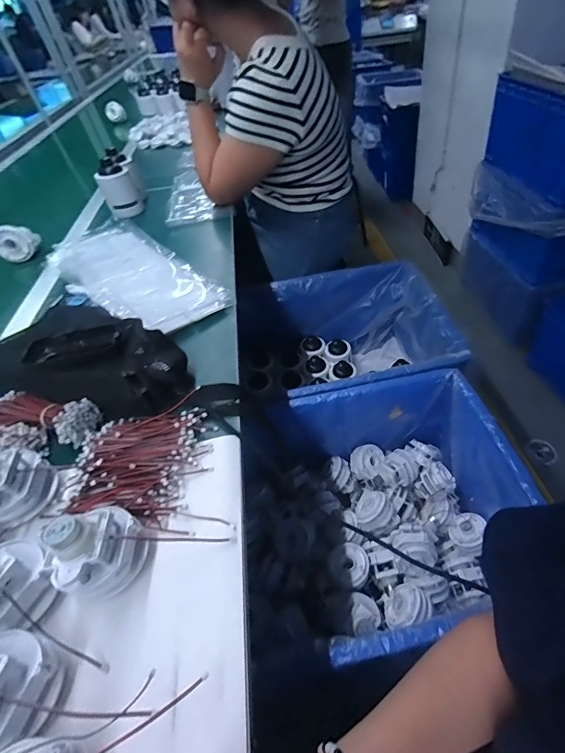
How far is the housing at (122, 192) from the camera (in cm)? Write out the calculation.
Endpoints: (104, 158), (133, 218)
Physical span ≈ 16.6 cm
Span in pixels = √((133 − 104)² + (218 − 158)²) = 67 px
Focal length ≈ 370 px
Distance = focal length × physical span / span in pixels = 370 × 16.6 / 67 = 91.7 cm
